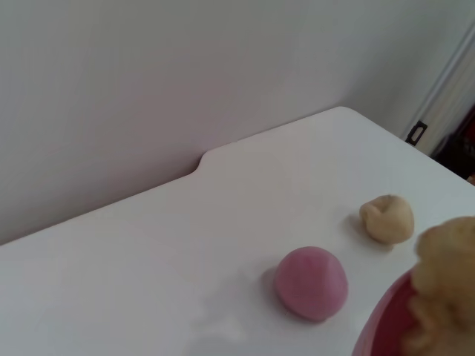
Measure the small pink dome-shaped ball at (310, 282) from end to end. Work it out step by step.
True size ≈ 6.3 cm
Edges: (280, 262), (343, 304)
Apparent size = √((343 − 280)² + (304 − 262)²) = 76 px
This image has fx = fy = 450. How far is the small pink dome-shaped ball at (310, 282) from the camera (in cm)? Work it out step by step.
Depth = focal length × true size ÷ apparent size = 450 × 6.3 ÷ 76 = 37.3 cm
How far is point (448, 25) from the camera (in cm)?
105.6
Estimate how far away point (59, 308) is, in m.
0.33
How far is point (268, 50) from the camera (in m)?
0.52
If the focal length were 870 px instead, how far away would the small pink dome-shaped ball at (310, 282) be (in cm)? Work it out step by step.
Depth = focal length × true size ÷ apparent size = 870 × 6.3 ÷ 76 = 72.1 cm
